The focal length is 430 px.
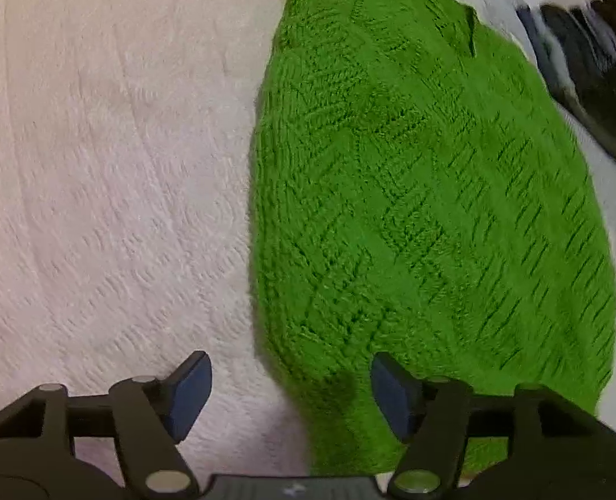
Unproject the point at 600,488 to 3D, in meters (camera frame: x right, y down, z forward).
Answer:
(0.050, 0.039, 0.051)

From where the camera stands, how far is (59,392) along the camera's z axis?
87 mm

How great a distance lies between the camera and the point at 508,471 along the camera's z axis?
0.061 meters

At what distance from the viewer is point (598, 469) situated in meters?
0.056

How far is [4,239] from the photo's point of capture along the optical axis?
144mm

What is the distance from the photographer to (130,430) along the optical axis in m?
0.076

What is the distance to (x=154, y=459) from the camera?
0.067 m

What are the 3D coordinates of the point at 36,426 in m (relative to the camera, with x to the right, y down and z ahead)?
(-0.065, 0.042, 0.081)

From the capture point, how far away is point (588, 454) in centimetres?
6.1

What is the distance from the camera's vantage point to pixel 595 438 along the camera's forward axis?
0.213ft

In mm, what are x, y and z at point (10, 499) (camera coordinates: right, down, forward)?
(-47, 39, 47)

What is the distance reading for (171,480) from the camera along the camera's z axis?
6.1 cm
